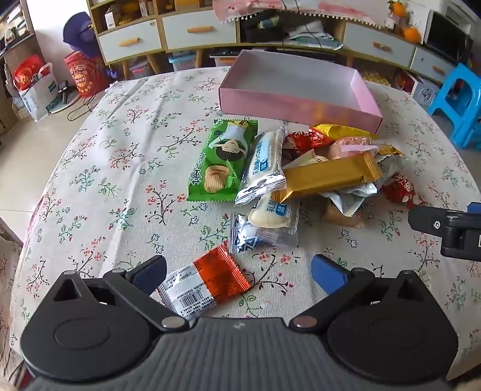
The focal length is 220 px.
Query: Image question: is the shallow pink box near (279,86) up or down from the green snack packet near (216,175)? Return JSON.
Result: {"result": "up"}
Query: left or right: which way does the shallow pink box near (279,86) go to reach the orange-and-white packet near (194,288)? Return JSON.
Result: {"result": "left"}
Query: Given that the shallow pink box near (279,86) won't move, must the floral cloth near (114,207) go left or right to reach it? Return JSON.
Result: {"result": "right"}
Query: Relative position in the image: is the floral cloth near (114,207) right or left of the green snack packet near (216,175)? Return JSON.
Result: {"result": "left"}
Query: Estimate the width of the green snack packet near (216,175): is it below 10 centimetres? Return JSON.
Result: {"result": true}
